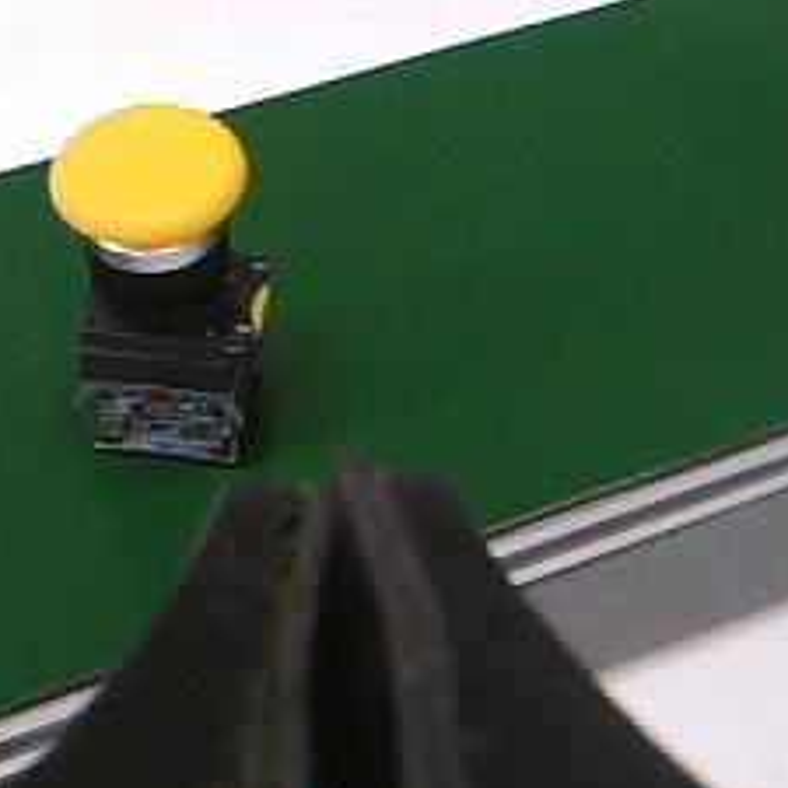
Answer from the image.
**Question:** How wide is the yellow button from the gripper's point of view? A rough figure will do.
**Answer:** 0.04 m

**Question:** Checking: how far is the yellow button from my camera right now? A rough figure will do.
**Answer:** 0.32 m

